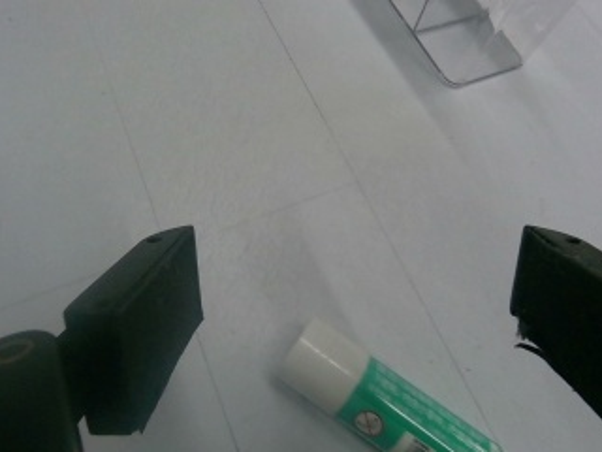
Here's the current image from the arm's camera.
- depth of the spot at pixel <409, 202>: 0.201 meters.
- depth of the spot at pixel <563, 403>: 0.175 meters.
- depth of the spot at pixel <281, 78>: 0.218 meters.
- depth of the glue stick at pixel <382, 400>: 0.143 meters.
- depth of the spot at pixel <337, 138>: 0.209 meters.
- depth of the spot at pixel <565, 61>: 0.248 meters.
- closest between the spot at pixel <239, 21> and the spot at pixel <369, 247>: The spot at pixel <369, 247>.
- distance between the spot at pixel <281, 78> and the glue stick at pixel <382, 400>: 0.164 meters.
